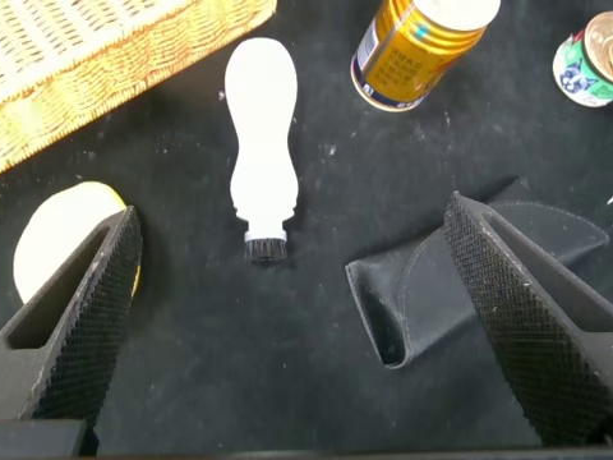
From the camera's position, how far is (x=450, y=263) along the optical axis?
27.6 cm

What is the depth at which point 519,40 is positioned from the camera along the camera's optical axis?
37.7 cm

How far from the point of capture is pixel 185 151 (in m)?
0.284

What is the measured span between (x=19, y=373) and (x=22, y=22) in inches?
12.24

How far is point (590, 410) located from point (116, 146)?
282mm

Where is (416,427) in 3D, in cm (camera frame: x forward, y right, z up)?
(27.7, 7.1, -12.8)

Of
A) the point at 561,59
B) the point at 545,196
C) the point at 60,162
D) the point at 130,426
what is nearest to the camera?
the point at 130,426

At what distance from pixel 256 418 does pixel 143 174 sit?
0.578 feet

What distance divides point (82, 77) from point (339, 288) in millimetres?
211

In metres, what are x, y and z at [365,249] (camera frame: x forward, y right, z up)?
(0.298, 0.041, -0.014)

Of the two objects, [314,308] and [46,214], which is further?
[314,308]

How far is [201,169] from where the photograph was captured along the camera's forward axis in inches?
11.18

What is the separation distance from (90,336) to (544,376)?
0.092 meters

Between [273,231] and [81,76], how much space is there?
0.488 feet

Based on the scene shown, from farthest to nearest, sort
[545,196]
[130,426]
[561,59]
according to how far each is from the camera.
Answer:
[561,59] → [545,196] → [130,426]

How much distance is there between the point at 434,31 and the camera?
25.1cm

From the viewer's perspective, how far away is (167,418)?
24.2cm

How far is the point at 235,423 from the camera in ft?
0.822

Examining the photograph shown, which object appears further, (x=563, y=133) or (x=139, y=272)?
(x=563, y=133)

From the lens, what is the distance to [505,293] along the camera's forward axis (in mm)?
97

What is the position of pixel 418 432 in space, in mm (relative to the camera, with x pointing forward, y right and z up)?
(276, 71, -131)

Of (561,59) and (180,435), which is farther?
(561,59)

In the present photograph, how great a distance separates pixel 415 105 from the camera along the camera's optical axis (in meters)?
0.333
